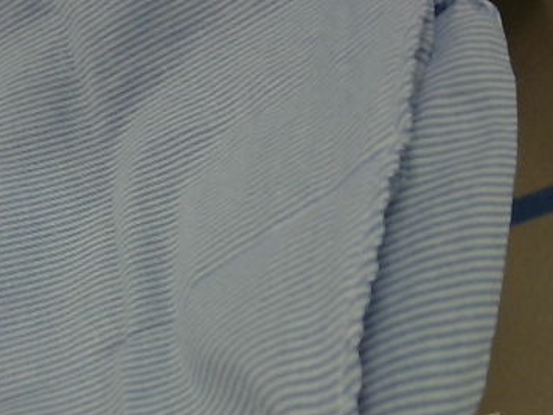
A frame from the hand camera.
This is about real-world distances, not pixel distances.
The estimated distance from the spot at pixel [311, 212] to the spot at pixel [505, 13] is 12 centimetres.
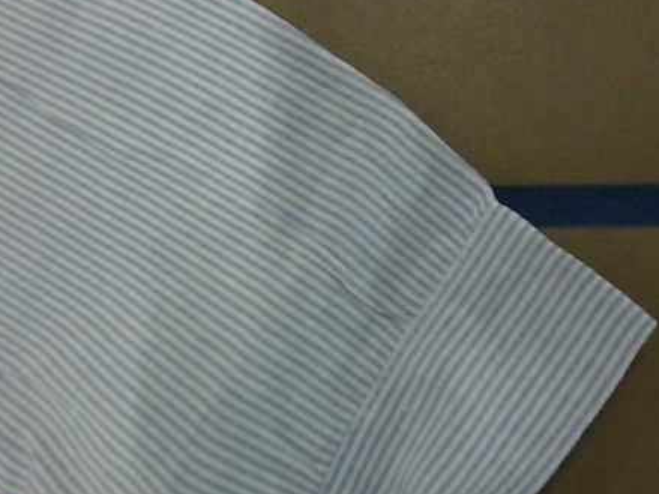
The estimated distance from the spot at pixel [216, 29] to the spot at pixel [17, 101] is 6 centimetres.
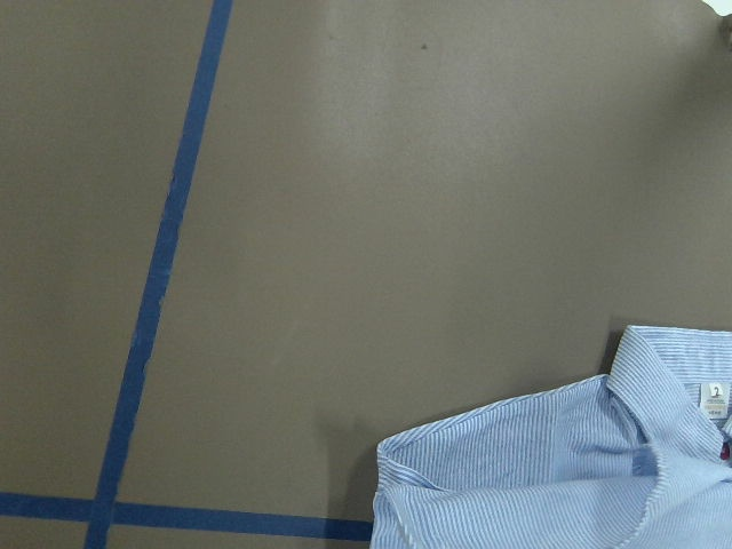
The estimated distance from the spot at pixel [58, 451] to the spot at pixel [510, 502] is 23 centimetres.
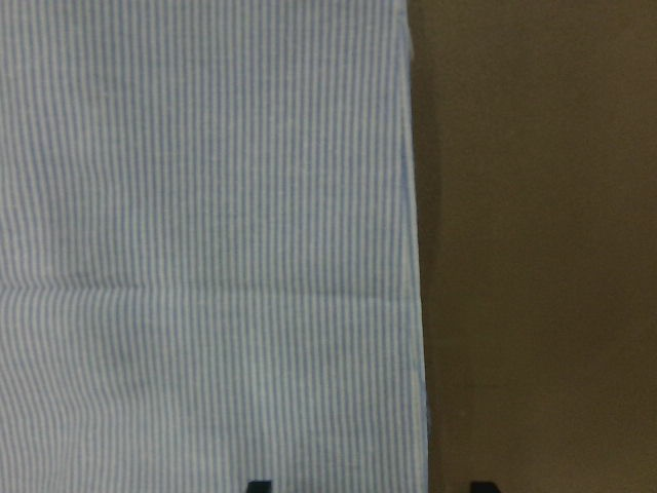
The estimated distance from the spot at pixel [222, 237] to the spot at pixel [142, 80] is 5 centimetres.
